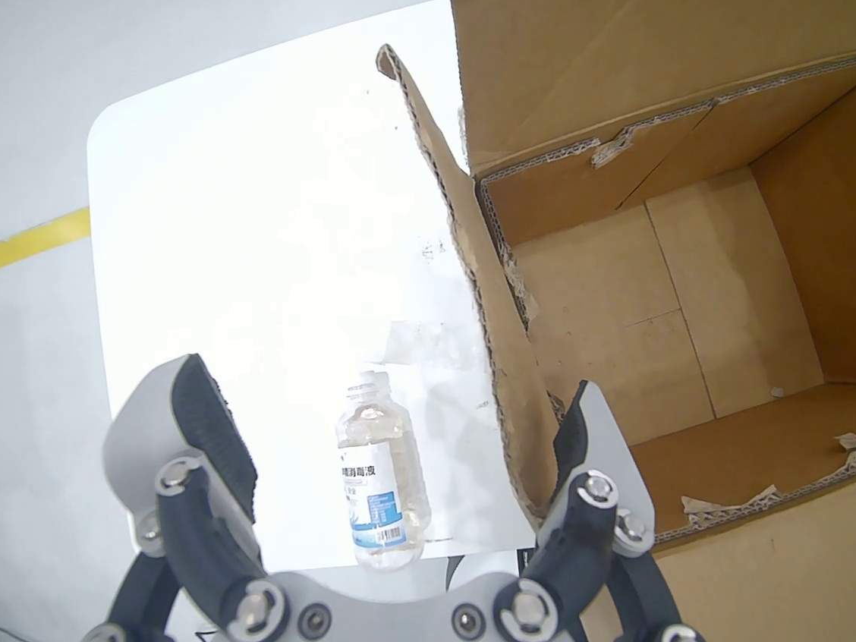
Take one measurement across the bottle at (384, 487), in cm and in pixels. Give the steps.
True size ≈ 18.1 cm
Edge pixels: (365, 371), (398, 568)
Apparent size = √((398 − 365)² + (568 − 371)²) = 200 px
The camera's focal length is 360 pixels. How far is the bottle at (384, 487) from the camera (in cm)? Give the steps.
Distance from the camera = focal length × true size / apparent size = 360 × 18.1 / 200 = 32.6 cm
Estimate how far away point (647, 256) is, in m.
0.340
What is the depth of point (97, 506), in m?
1.127
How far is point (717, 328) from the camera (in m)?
0.329
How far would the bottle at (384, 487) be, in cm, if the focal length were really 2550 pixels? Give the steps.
Distance from the camera = focal length × true size / apparent size = 2550 × 18.1 / 200 = 230.8 cm
